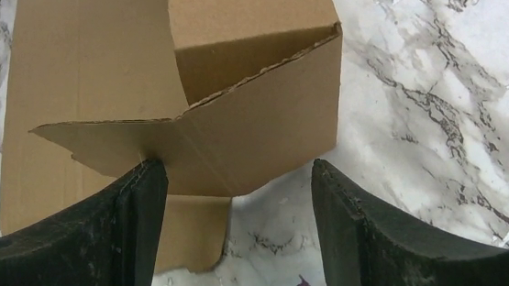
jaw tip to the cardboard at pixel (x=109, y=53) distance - 14.8 cm
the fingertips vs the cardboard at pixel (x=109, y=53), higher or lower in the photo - lower
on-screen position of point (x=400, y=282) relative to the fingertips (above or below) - below
